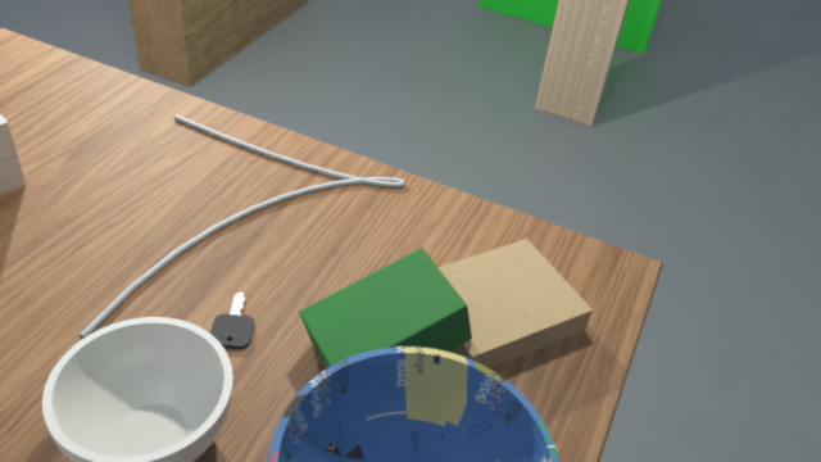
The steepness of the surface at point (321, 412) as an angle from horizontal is 67 deg.
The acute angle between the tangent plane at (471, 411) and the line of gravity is 28 deg.
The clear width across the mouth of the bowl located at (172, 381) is 8.7 cm.
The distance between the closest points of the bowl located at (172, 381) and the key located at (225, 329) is 3.3 cm.
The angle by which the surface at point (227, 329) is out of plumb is 90 deg.
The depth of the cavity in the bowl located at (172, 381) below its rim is 4.4 cm.
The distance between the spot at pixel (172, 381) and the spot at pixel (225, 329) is 5.4 cm.
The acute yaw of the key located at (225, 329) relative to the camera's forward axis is 4 deg.
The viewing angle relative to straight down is 49 deg.
